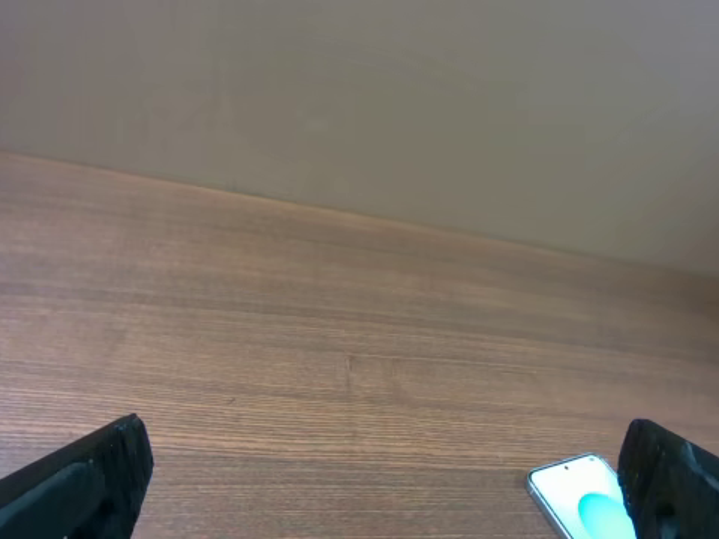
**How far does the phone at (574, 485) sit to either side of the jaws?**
right: 12.2 centimetres

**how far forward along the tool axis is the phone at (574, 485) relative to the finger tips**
roughly 15.7 centimetres

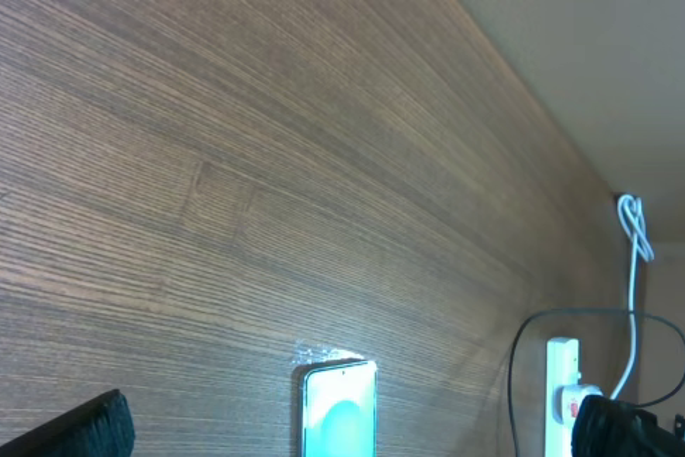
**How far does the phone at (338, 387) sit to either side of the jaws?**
left: 1.5 centimetres

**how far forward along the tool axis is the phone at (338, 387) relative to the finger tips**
roughly 19.0 centimetres

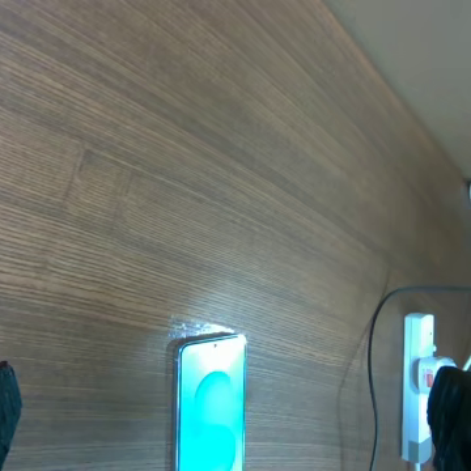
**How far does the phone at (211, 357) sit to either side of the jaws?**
left: 1.5 centimetres

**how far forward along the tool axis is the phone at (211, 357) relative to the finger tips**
roughly 19.1 centimetres

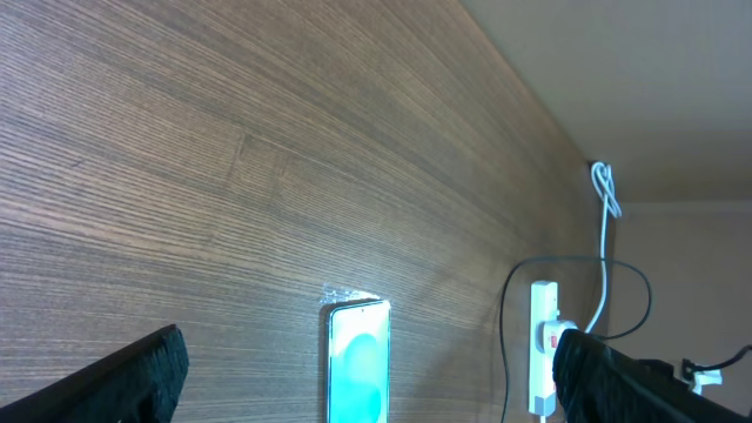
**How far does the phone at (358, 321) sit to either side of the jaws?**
left: 1.5 centimetres

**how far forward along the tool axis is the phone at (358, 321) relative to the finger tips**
roughly 19.1 centimetres

